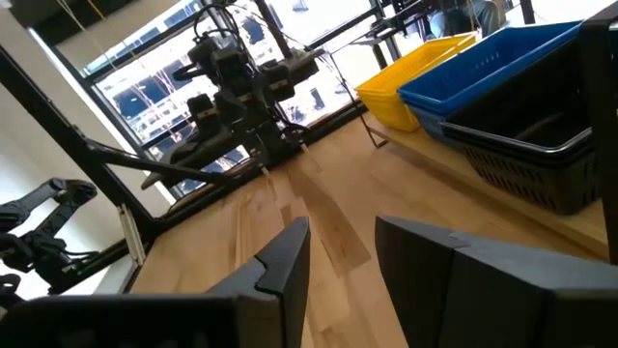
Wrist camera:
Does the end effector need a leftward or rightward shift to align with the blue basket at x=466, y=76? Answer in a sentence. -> With respect to the fingers, the blue basket at x=466, y=76 is located on the right.
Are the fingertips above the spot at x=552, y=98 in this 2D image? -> No.
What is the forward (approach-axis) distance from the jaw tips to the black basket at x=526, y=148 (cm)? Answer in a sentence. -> The forward distance from the fingertips along the gripper's axis to the black basket at x=526, y=148 is 9.8 cm.
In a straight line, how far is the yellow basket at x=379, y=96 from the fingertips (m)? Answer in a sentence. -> The gap between the jaw tips and the yellow basket at x=379, y=96 is about 0.369 m.
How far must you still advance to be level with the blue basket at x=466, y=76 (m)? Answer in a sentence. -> Moving straight along its axis, the tool tip reaches the level of the blue basket at x=466, y=76 after 0.309 m.
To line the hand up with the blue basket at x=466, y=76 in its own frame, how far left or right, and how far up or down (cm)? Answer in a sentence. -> It's 17.6 cm right and 3.4 cm up in the gripper's frame.
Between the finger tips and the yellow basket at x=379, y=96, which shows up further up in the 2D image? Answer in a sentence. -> In the 2D image, the yellow basket at x=379, y=96 appears further up.
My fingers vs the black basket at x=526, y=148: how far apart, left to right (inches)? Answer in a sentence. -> The arm's lateral step to align the jaws with the black basket at x=526, y=148 is 4.9 in right.
